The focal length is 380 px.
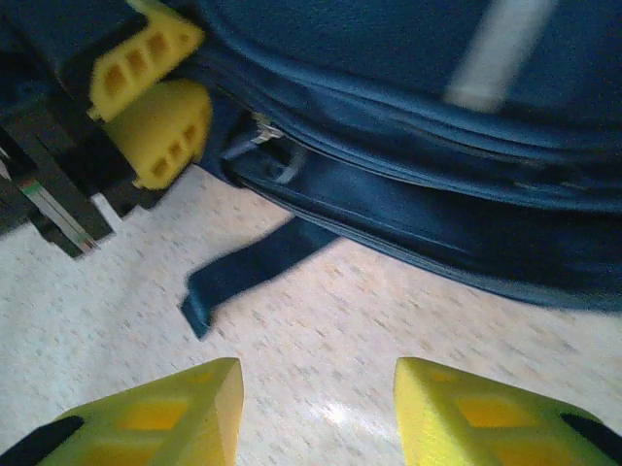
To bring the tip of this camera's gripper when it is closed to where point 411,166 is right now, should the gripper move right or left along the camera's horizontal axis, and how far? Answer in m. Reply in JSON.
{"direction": "right", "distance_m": 0.036}

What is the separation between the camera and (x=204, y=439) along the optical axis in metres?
0.066

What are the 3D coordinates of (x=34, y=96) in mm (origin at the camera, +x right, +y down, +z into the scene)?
(-83, -42, 112)

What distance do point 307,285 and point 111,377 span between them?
0.169m

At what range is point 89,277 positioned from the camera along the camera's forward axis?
0.271m

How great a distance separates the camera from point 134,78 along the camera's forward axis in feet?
0.443

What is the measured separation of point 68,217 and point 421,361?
0.451 feet

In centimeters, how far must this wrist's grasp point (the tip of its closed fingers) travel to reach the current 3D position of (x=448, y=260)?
9.0

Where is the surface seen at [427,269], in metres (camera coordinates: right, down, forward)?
(0.050, 0.014, 0.167)

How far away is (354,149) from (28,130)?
0.108 metres

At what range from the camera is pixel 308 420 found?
196 millimetres

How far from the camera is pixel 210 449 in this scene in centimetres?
6.9

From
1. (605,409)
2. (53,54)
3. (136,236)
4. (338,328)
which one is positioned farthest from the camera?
(136,236)

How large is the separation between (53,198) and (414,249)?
0.141 metres

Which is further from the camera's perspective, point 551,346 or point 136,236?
point 136,236

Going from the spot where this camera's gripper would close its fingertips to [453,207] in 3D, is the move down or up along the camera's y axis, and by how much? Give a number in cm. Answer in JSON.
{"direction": "up", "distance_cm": 4.7}

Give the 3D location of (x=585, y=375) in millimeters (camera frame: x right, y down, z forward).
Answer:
(105, 53, 145)

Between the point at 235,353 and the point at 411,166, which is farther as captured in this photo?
the point at 235,353

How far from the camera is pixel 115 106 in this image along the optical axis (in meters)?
0.133

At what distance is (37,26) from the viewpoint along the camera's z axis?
11.8cm

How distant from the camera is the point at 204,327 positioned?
22.2cm

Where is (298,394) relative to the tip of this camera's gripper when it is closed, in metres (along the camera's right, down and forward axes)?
(-0.009, 0.048, 0.106)

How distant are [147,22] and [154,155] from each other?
52 mm

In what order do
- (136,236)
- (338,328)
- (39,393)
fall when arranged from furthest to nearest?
(39,393)
(136,236)
(338,328)

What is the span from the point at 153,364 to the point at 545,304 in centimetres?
22.4

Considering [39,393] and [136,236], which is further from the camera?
[39,393]

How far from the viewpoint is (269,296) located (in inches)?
8.10
